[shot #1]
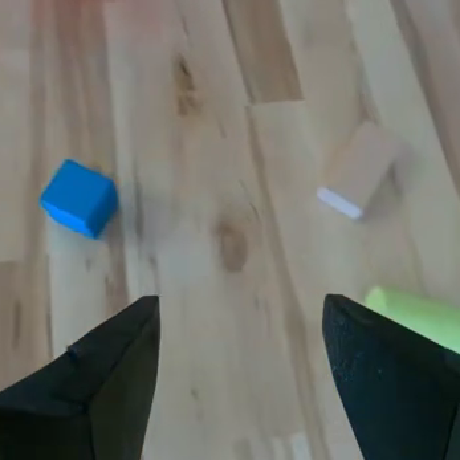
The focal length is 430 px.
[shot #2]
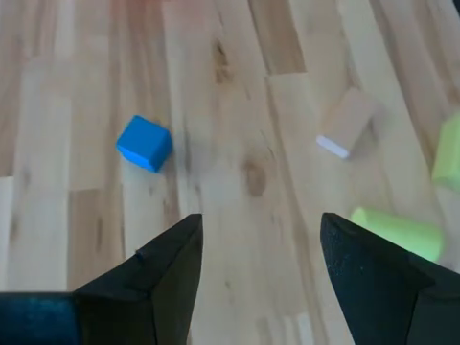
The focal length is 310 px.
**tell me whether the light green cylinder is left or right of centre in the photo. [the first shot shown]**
right

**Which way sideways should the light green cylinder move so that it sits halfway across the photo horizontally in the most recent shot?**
left

